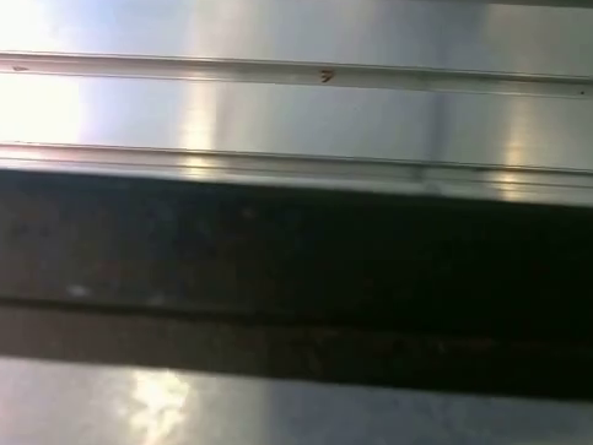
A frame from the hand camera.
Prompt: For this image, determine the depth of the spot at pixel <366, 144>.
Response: 8.3 inches

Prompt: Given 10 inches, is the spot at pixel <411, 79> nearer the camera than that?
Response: yes

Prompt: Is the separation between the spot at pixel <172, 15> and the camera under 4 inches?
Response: no

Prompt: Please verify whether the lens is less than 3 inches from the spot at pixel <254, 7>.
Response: no

